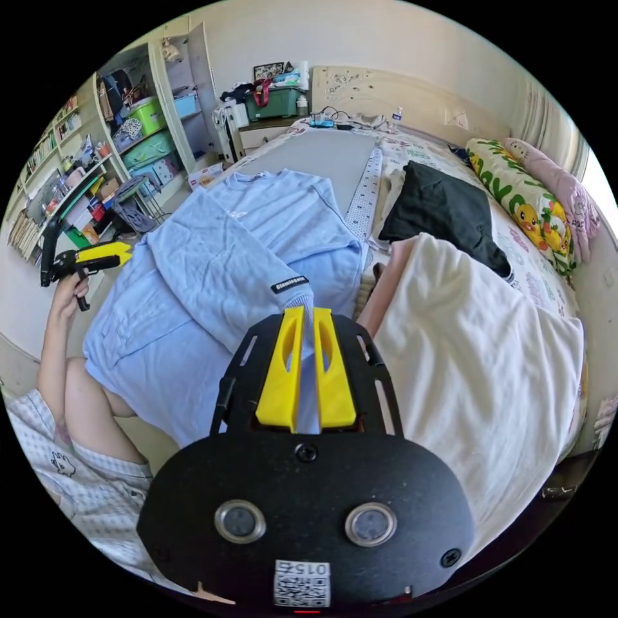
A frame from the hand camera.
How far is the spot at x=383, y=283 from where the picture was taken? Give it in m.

0.235 m

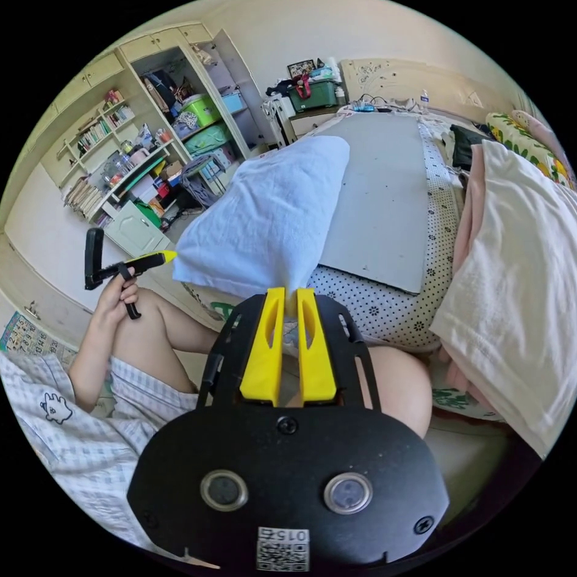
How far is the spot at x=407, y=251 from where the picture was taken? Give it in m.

0.213 m

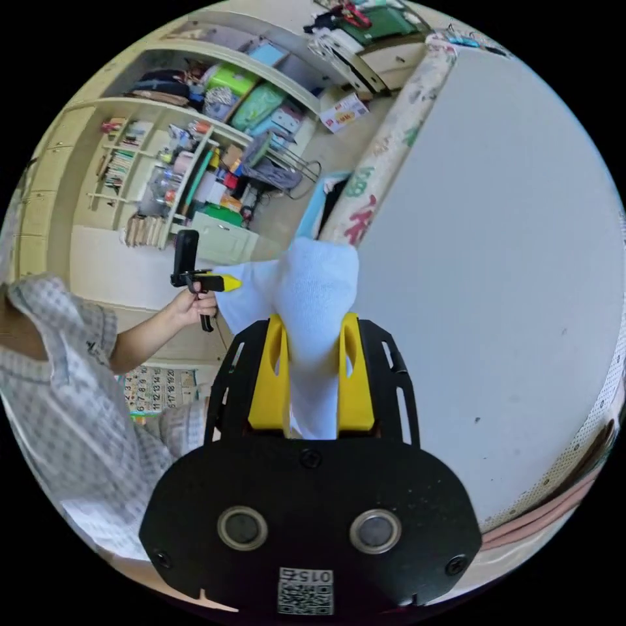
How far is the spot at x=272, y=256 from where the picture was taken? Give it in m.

1.746 m

